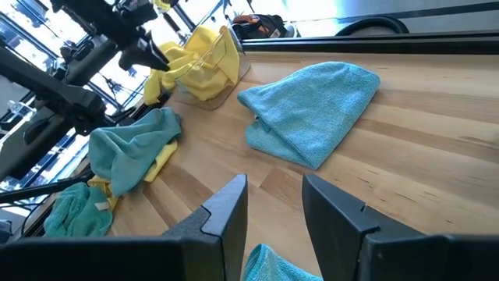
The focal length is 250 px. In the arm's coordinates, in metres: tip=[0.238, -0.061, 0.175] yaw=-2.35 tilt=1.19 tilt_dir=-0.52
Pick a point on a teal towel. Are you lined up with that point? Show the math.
Teal towel: at (307, 108)
Spot straight below the gripper: below the image
Gap right in the image: about -0.024 m
Gap up in the image: about 0.242 m
Image right, in the arm's axes = (cos(yaw), sin(yaw)) = (cos(-2.35), sin(-2.35)) = (-0.703, -0.711)
Image up, in the arm's axes = (-sin(yaw), cos(yaw)) = (0.711, -0.703)
Move = gap right * image right + gap up * image up = -0.024 * (-0.703, -0.711) + 0.242 * (0.711, -0.703) = (0.189, -0.153) m
Target = tip + move = (0.238, -0.061) + (0.189, -0.153) = (0.427, -0.214) m
Distance to move = sqrt(0.189^2 + (-0.153)^2) = 0.243 m
Lined up (within 0.02 m)? 0.243 >= 0.02, so no
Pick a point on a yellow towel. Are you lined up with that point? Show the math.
Yellow towel: at (203, 65)
Spot straight below the gripper: below the image
Gap right in the image: about -0.183 m
Gap up in the image: about 0.386 m
Image right, in the arm's axes = (cos(yaw), sin(yaw)) = (cos(-2.35), sin(-2.35)) = (-0.703, -0.711)
Image up, in the arm's axes = (-sin(yaw), cos(yaw)) = (0.711, -0.703)
Move = gap right * image right + gap up * image up = -0.183 * (-0.703, -0.711) + 0.386 * (0.711, -0.703) = (0.403, -0.141) m
Target = tip + move = (0.238, -0.061) + (0.403, -0.141) = (0.641, -0.202) m
Distance to move = sqrt(0.403^2 + (-0.141)^2) = 0.427 m
Lined up (within 0.02 m)? 0.427 >= 0.02, so no
